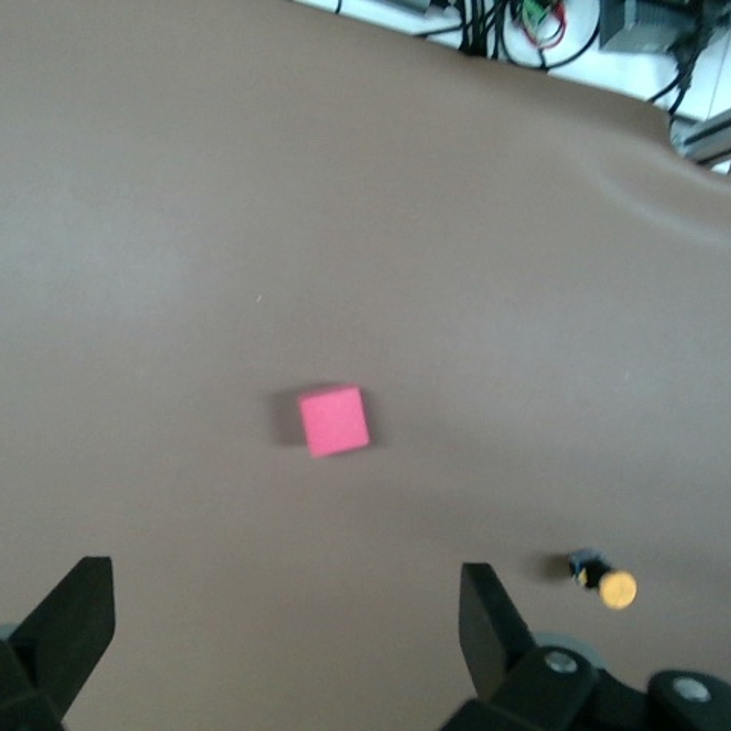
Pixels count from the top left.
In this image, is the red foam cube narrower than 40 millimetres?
no
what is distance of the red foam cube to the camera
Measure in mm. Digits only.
594
